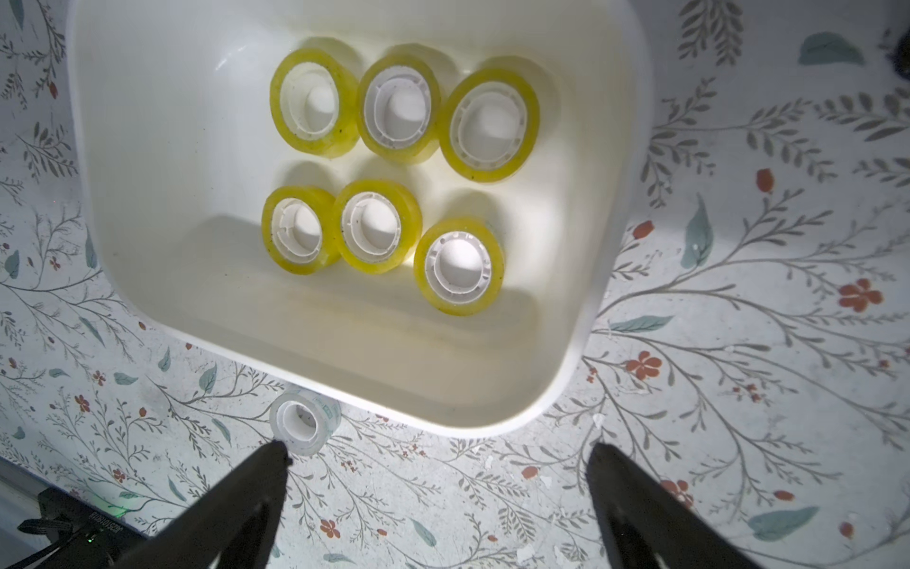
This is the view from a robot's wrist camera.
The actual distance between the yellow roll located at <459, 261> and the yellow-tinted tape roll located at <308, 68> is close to 13cm.
